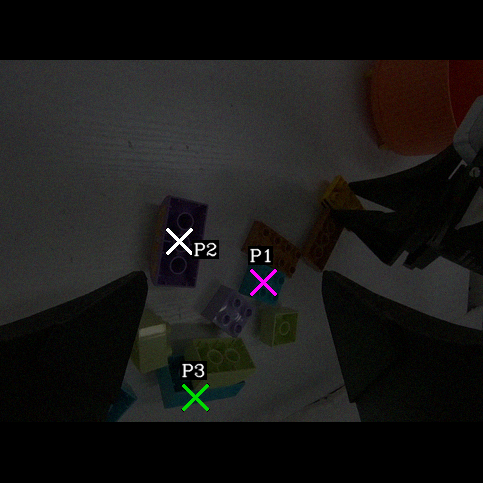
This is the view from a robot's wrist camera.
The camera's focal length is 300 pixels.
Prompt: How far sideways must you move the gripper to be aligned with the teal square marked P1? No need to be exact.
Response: Right by 2 cm.

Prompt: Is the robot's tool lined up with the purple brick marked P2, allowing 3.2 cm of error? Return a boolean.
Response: False

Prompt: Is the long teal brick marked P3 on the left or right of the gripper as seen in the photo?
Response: Left.

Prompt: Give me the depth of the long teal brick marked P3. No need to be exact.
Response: 22 cm.

